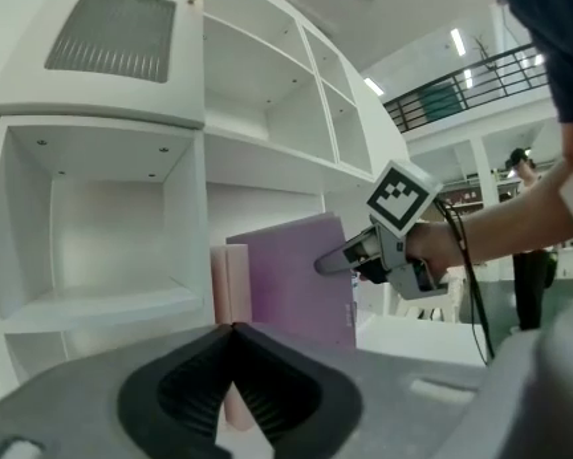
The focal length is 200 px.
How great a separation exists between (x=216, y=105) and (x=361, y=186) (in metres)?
0.606

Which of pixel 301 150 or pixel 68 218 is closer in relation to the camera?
pixel 68 218

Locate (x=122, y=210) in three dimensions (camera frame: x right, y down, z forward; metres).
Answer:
(-0.371, -0.046, 0.360)

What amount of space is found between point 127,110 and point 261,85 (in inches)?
20.27

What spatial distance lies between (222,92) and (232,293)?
62.5cm

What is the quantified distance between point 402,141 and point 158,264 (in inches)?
111.94

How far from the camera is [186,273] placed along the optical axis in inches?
11.42

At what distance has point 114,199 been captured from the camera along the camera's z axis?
1.139ft

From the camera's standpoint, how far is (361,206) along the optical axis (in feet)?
2.675

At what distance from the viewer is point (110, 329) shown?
0.328 meters

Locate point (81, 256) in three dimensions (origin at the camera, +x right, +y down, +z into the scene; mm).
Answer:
(-433, 62, 287)

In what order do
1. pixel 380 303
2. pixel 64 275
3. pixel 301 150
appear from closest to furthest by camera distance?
pixel 64 275 → pixel 301 150 → pixel 380 303

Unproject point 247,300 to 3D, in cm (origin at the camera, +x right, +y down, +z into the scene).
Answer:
(-5.5, 10.6, 28.5)

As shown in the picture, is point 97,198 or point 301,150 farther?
point 301,150

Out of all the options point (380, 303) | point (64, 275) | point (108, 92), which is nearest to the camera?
point (108, 92)

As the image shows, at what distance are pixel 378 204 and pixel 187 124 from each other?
0.270 meters

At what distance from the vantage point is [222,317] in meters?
0.259

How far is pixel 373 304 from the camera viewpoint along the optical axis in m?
0.787

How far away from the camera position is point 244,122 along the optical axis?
0.635 metres

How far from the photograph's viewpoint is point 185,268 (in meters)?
0.296

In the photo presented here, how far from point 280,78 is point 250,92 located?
0.111 metres

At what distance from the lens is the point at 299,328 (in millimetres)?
327
